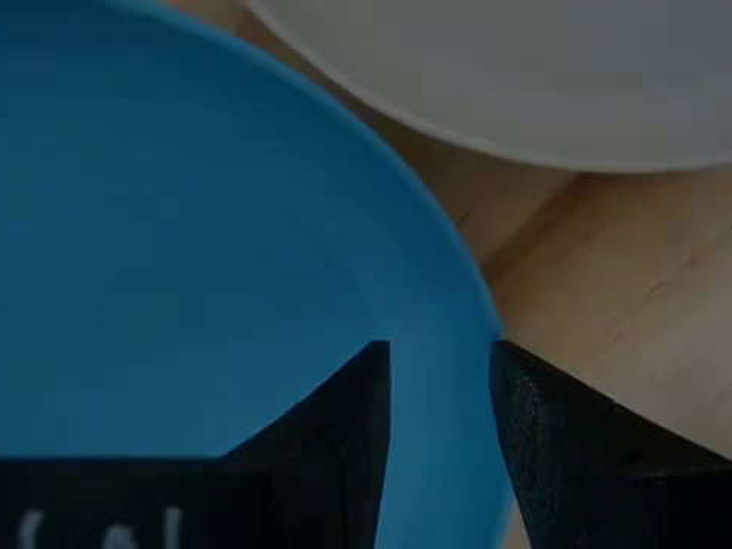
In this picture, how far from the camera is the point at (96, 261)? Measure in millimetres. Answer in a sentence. The distance from the camera to the point at (96, 261) is 123 millimeters.
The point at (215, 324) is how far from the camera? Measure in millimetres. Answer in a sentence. Along the camera's viewing axis, the point at (215, 324) is 126 millimeters out.
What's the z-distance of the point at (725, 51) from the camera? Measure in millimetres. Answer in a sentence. Relative to the camera, the point at (725, 51) sits at a depth of 88 millimeters.
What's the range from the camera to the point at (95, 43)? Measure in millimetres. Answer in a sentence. The camera is separated from the point at (95, 43) by 100 millimeters.
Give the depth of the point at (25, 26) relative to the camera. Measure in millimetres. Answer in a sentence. As far as I can tell, the point at (25, 26) is 100 millimeters from the camera.
